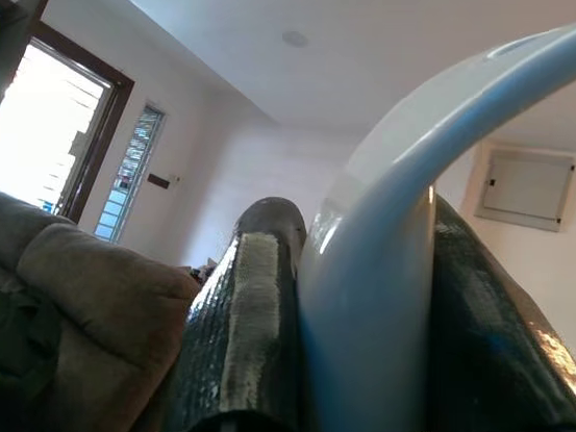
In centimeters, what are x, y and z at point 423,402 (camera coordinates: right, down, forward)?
(2.0, 2.7, 6.2)

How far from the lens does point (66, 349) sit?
0.868 metres

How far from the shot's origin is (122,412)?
0.835 m

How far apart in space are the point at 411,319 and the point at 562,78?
5.0 centimetres

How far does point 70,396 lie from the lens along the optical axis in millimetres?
833

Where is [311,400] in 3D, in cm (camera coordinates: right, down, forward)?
(0.3, 2.7, 6.3)

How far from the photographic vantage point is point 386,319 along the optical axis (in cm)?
5.8

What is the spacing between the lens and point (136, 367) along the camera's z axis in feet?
2.798

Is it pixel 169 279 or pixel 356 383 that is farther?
pixel 169 279

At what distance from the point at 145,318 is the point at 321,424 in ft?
2.928

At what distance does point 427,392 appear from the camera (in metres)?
0.062

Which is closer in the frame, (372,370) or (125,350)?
(372,370)

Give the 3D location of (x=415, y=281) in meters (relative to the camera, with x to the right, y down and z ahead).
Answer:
(0.017, 0.009, 0.058)

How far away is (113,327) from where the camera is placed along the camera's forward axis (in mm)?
889

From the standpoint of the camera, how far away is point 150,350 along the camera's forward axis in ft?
2.829

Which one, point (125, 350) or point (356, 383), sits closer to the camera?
point (356, 383)

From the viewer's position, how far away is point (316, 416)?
63 mm

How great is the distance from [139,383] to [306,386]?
897 millimetres

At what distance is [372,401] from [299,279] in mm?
20
